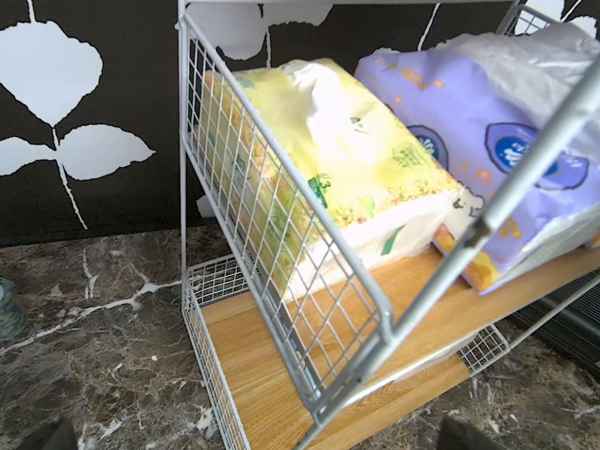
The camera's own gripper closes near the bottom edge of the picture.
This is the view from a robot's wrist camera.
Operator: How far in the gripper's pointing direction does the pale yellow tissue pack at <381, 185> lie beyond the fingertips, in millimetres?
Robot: 93 mm
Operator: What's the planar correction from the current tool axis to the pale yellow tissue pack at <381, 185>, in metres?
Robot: right 0.054 m, up 0.033 m
